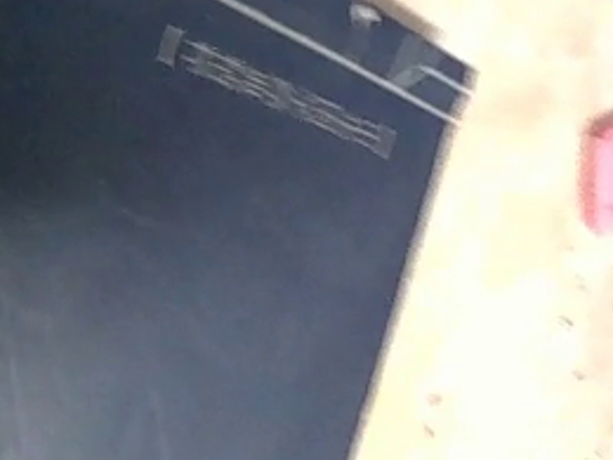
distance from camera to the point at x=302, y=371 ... 0.156 metres
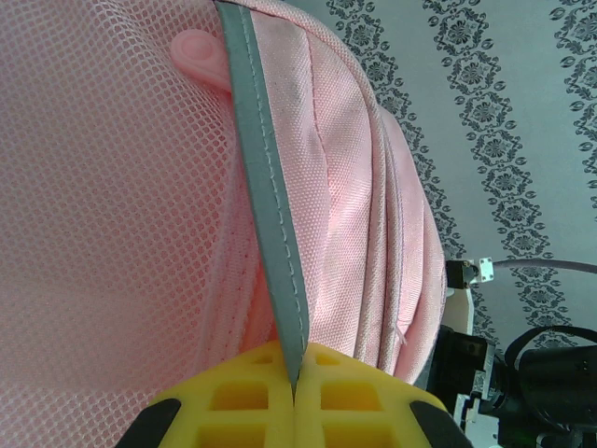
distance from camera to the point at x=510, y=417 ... 0.307 metres
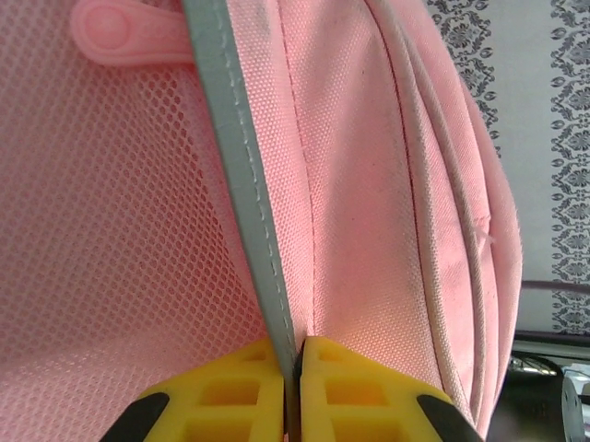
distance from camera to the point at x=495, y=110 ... 0.519 metres
